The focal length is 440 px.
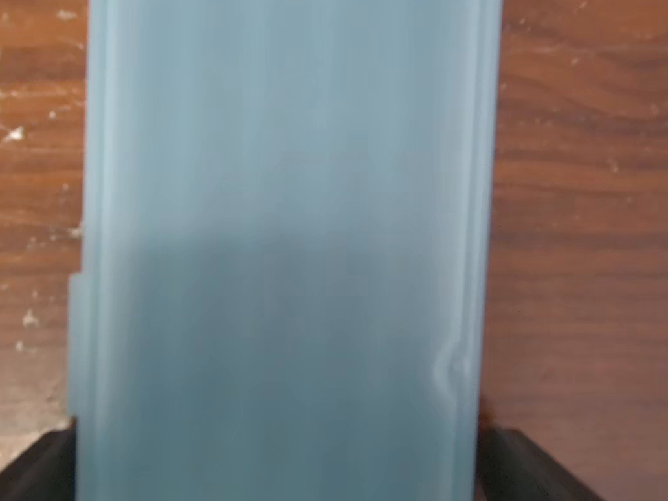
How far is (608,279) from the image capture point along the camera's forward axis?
0.105m

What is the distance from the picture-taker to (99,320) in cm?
8.5

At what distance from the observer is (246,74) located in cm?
8.8

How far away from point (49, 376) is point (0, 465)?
2.1 cm

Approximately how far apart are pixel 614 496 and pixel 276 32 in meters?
0.117

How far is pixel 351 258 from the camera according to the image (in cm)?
9.4

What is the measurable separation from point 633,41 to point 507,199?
0.041 meters

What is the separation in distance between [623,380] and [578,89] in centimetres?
5.9

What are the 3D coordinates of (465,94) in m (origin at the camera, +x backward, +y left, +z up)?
(-0.095, -0.027, 0.031)

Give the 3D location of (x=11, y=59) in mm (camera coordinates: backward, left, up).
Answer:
(-83, 71, 39)

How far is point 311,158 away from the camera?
9.2 cm

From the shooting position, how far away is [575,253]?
0.103m

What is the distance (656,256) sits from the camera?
0.106 m

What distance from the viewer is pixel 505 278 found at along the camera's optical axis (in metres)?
0.102

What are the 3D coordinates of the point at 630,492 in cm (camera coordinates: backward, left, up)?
(-10.9, -6.1, -4.7)

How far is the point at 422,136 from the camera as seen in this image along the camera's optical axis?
94 millimetres
